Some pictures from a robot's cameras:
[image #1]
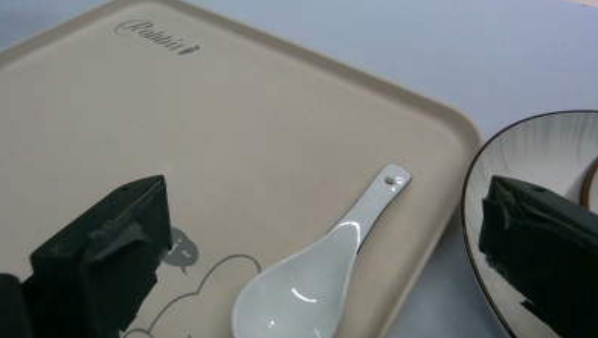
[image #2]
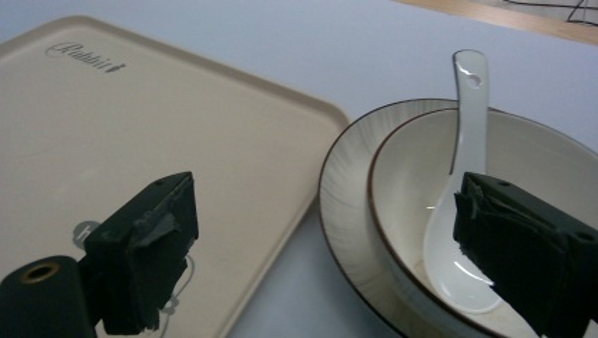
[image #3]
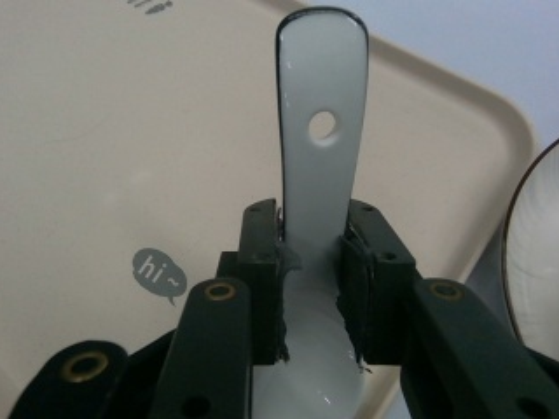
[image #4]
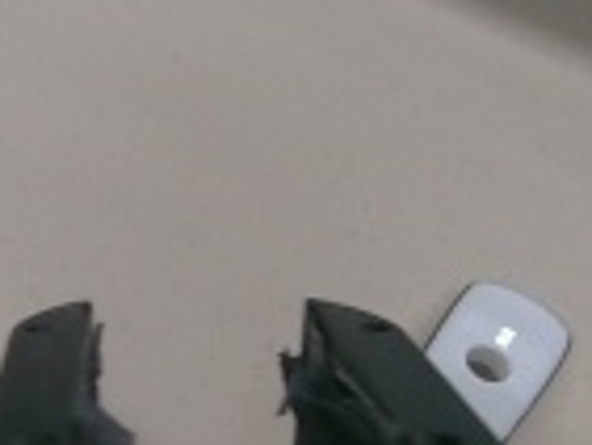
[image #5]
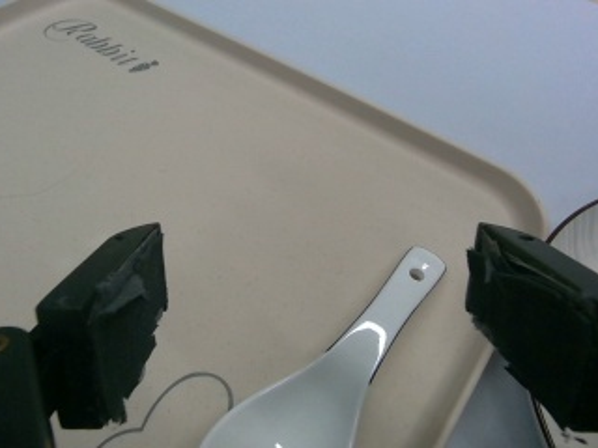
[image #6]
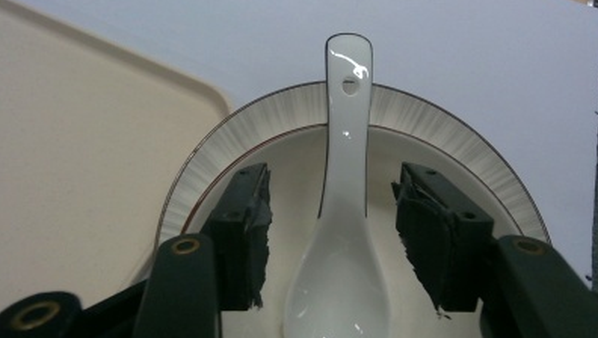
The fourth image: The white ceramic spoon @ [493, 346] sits 15 centimetres from the camera.
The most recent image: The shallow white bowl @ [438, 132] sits 19 centimetres from the camera.
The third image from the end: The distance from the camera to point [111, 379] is 14 centimetres.
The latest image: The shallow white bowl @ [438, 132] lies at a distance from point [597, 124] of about 14 centimetres.
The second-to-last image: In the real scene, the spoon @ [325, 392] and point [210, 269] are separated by 7 centimetres, point to point.
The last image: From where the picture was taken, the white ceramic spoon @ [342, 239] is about 13 centimetres away.
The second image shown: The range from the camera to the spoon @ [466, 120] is 16 centimetres.
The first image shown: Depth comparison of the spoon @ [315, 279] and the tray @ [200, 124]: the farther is the tray.
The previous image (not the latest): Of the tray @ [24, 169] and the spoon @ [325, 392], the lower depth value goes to the spoon.
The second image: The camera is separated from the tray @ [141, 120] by 26 centimetres.
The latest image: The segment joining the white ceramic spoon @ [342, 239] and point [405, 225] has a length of 4 centimetres.
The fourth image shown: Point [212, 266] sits 15 centimetres from the camera.
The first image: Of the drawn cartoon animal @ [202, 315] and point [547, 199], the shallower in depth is point [547, 199].
